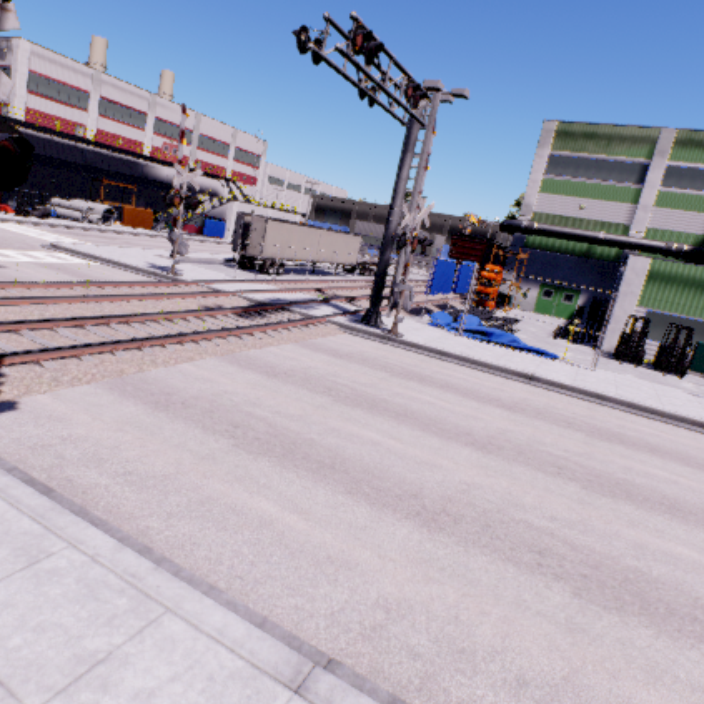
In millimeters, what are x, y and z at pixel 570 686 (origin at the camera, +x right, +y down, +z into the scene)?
(1939, 3034, 5185)

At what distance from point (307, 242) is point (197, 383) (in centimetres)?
3110

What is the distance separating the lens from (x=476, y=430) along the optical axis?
39.5 feet

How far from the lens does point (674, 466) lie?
12607 mm

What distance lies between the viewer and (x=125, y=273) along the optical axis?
23.6m

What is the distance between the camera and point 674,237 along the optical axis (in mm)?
41994

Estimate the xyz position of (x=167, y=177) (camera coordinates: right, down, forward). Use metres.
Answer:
(-23.26, -21.89, 63.81)

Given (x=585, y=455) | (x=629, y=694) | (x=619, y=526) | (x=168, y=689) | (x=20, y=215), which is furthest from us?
(x=20, y=215)

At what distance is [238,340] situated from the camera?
15068 millimetres

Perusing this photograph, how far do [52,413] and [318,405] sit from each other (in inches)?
205

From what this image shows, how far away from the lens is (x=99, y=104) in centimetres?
5251

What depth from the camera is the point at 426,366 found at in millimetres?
17345

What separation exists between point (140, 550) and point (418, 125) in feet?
61.8

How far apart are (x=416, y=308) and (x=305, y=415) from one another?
69.1 ft

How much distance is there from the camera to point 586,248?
145ft

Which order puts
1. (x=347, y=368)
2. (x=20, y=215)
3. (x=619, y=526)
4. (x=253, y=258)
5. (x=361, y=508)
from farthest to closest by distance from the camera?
(x=20, y=215)
(x=253, y=258)
(x=347, y=368)
(x=619, y=526)
(x=361, y=508)

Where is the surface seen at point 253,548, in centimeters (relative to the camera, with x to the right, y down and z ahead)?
(-113, 221, 596)

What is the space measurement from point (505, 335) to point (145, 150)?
5191 centimetres

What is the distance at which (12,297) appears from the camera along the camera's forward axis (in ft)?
43.8

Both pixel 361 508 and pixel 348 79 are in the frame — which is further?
pixel 348 79

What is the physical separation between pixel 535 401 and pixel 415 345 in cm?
508

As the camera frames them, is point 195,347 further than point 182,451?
Yes

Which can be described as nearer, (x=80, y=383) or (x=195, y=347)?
(x=80, y=383)
